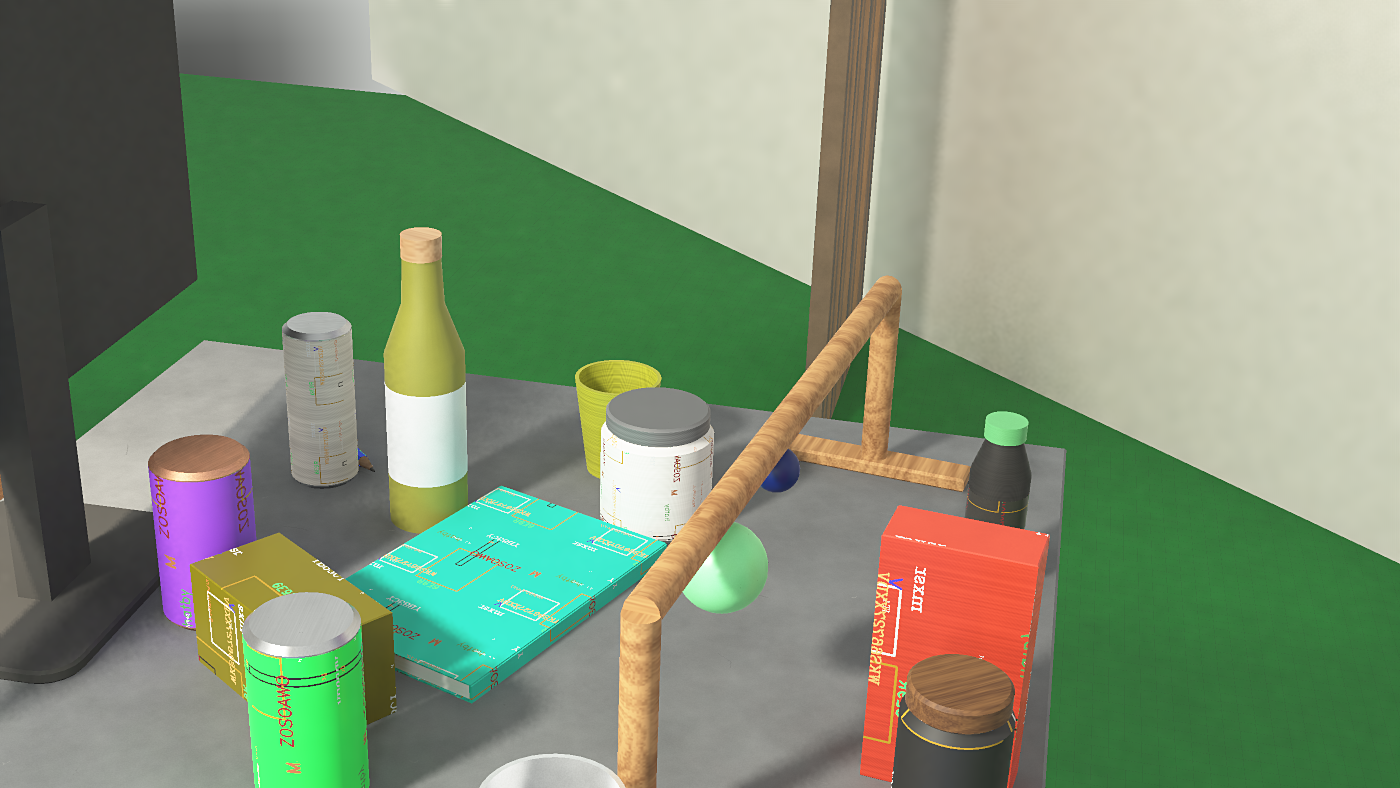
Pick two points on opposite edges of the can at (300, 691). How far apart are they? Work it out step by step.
True span ≈ 6.4 cm
Opposite edges: (247, 694), (364, 688)
Apparent span = sqrt((364 - 247)^2 + (694 - 688)^2) = 117 px
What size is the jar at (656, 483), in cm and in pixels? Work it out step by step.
True span ≈ 11.7 cm
Opposite edges: (655, 538), (658, 387)
Apparent span = sqrt((658 - 655)^2 + (538 - 387)^2) = 151 px
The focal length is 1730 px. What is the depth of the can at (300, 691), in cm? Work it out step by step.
Depth = focal length * true span / apparent span = 1730 * 6.4 / 117 = 94.6 cm
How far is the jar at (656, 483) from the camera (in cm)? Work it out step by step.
Depth = focal length * true span / apparent span = 1730 * 11.7 / 151 = 134.0 cm
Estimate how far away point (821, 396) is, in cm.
118.8
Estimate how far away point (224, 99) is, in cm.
558.4
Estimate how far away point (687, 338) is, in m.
3.911
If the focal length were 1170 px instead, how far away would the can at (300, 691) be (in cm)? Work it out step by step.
Depth = focal length * true span / apparent span = 1170 * 6.4 / 117 = 64.0 cm
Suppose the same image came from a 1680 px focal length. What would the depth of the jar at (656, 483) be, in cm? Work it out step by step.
Depth = focal length * true span / apparent span = 1680 * 11.7 / 151 = 130.2 cm
